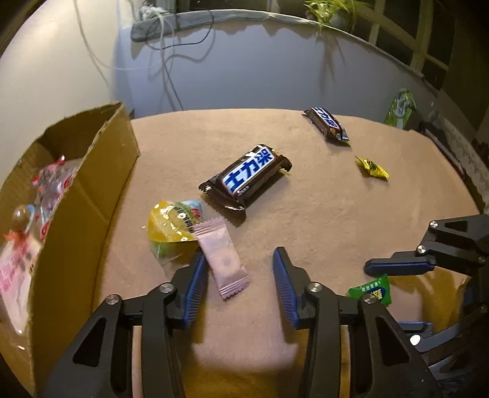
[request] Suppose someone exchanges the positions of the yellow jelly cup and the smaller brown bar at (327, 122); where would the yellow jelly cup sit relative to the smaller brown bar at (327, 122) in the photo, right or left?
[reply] Right.
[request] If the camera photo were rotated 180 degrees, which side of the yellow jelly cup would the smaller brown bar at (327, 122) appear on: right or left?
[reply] Left.
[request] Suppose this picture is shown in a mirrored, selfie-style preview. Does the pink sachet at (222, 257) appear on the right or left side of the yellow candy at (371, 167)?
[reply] Right.
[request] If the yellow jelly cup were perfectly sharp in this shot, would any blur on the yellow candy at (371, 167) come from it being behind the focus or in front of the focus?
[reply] Behind the focus.
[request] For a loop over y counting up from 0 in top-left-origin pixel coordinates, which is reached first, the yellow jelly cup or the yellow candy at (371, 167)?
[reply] The yellow candy.
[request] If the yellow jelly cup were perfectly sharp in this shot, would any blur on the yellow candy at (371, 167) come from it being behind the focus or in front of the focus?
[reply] Behind the focus.
